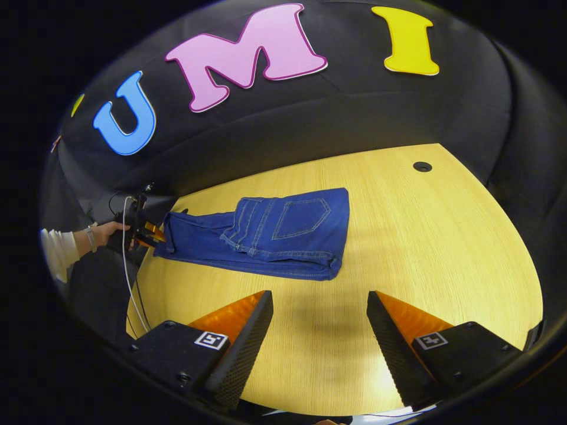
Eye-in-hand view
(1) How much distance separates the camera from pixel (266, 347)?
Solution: 241 millimeters
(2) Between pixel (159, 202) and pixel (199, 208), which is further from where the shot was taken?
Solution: pixel (159, 202)
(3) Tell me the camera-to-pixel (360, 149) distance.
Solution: 528 millimeters
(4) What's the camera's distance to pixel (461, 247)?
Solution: 218 millimeters
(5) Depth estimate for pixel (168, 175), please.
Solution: 636 millimeters
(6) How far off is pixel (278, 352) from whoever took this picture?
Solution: 228 millimeters
